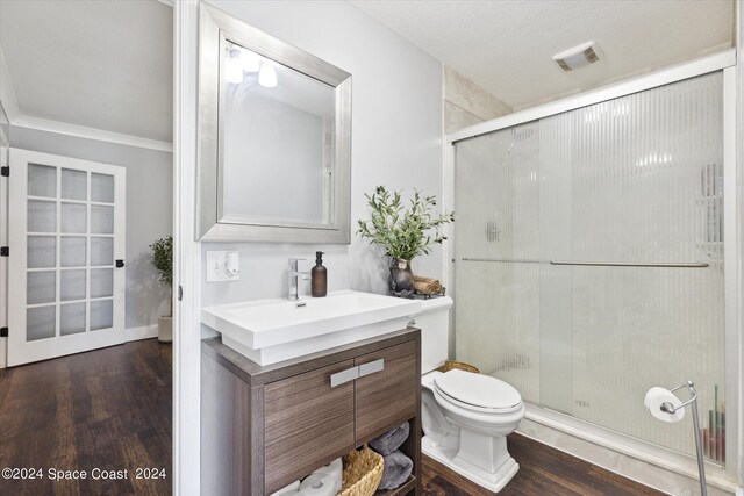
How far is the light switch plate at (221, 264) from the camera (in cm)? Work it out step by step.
Edges: (206, 266), (240, 266)
Actual size ≈ 13.5 cm
Size in pixels = 240 - 206 = 34 px
Focal length ≈ 340 px
Distance = focal length · actual size / size in pixels = 340 · 13.5 / 34 = 135.0 cm
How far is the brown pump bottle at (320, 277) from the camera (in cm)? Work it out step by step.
Edges: (318, 250), (318, 297)
Actual size ≈ 21.5 cm
Size in pixels = 297 - 250 = 47 px
Distance = focal length · actual size / size in pixels = 340 · 21.5 / 47 = 155.5 cm
